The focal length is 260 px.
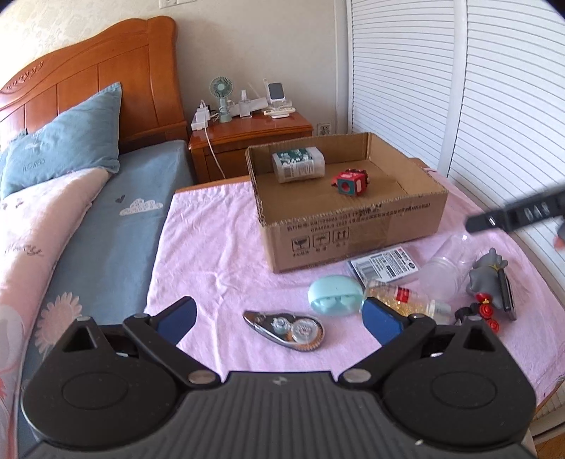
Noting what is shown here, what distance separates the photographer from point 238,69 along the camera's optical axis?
1.064m

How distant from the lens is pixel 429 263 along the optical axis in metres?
0.256

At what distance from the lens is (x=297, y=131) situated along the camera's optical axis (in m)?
0.946

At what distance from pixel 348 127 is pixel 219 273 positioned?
1.304 metres

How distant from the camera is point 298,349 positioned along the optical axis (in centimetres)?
24.0

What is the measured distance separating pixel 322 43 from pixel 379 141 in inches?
39.29

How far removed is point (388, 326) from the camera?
10.7 cm

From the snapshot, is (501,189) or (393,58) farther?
(393,58)

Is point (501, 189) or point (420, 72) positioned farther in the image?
point (420, 72)

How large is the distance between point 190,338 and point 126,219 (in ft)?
1.552

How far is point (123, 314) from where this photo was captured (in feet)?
1.233

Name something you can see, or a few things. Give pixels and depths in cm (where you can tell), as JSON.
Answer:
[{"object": "pink cloth-covered table", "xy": [212, 254], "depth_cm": 35.5}, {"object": "flat printed packet", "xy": [383, 266], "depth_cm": 30.0}, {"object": "clear plastic cup", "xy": [445, 271]}, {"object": "grey elephant figurine", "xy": [489, 275], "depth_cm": 22.9}, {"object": "clear correction tape dispenser", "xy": [286, 329]}, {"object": "mint-green earbud case", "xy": [333, 295], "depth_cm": 26.4}]

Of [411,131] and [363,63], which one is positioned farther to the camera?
[363,63]

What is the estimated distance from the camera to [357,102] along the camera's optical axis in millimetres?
1175

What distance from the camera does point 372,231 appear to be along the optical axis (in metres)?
0.306

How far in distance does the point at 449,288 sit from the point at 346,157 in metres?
0.346

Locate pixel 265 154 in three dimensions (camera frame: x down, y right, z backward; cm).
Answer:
(-15.2, -2.7, -46.6)

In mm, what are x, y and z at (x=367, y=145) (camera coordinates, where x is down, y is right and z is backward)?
(-188, 178, -496)
